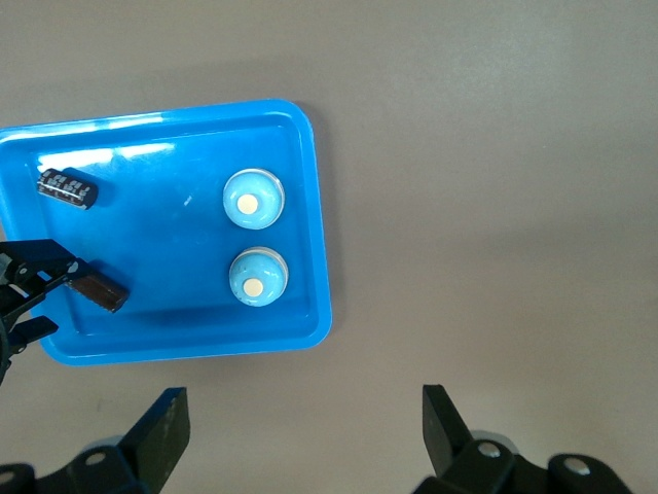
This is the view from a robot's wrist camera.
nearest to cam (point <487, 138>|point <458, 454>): point <458, 454>
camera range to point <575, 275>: 0.447 m
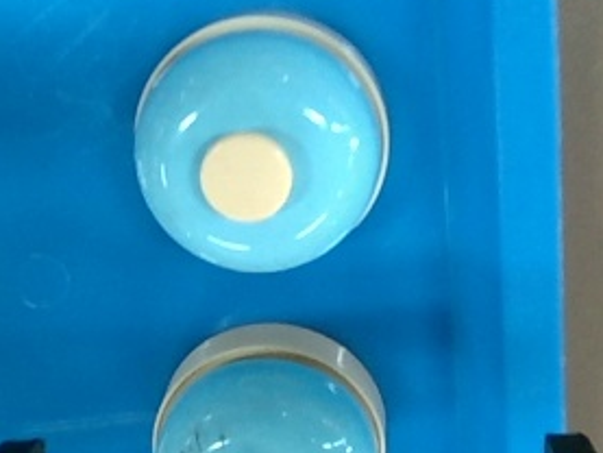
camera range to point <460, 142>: 0.211 m
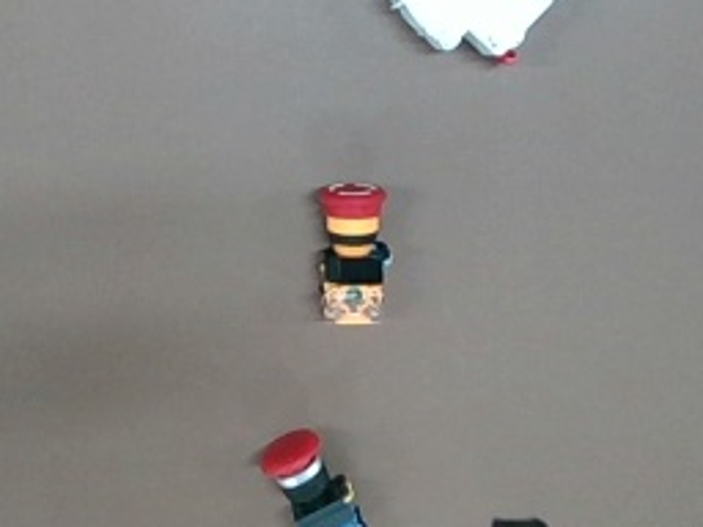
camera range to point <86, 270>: 0.618 m
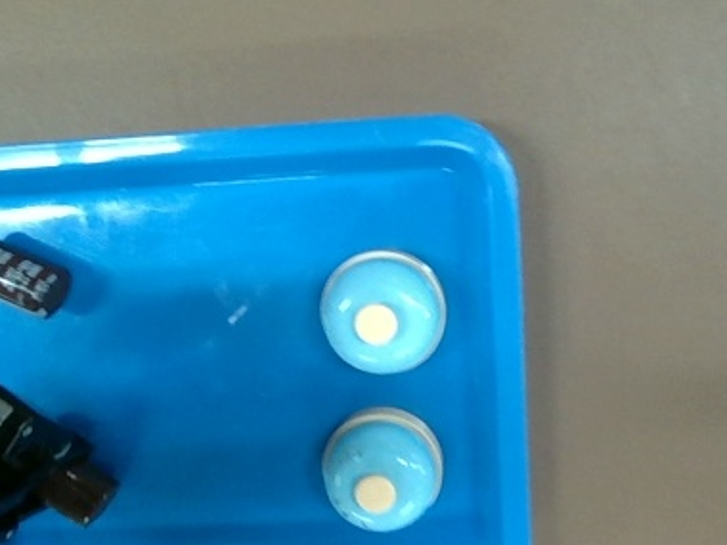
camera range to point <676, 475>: 0.381 m
